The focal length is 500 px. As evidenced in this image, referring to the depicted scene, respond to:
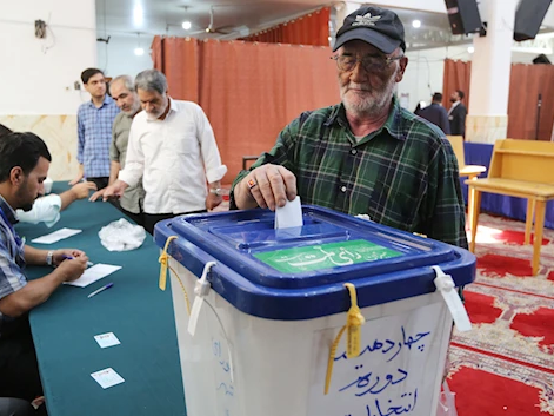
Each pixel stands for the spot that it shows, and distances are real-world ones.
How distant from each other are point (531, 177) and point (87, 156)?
357cm

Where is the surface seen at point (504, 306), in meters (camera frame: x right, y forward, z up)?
(1.39, 3.08, -0.60)

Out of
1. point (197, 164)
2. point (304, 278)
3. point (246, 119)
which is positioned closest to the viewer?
point (304, 278)

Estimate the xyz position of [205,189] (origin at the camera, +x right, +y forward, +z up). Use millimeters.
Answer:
(-434, 3000, 114)

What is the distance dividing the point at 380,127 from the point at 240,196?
42 cm

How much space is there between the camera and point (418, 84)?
1239 centimetres

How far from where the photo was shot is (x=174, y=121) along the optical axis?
2.81 m

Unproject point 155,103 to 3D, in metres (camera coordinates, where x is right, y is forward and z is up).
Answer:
(-0.67, 2.72, 0.57)

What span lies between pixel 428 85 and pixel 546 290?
32.1 feet

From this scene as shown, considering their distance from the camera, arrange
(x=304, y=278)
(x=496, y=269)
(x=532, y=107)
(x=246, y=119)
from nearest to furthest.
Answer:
1. (x=304, y=278)
2. (x=496, y=269)
3. (x=246, y=119)
4. (x=532, y=107)

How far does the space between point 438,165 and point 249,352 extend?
0.72 meters

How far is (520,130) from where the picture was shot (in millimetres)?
9912

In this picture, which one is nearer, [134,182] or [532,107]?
[134,182]

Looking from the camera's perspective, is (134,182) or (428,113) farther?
(428,113)

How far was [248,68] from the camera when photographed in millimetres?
6657

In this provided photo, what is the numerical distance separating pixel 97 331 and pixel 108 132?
2809 mm

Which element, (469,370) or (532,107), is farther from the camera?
(532,107)

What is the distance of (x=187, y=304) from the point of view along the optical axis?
74 cm

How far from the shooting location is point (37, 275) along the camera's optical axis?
1870 mm

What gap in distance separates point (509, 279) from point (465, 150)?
2728 mm

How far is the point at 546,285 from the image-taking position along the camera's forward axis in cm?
345

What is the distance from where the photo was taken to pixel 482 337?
2685 mm

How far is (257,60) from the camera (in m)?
6.65
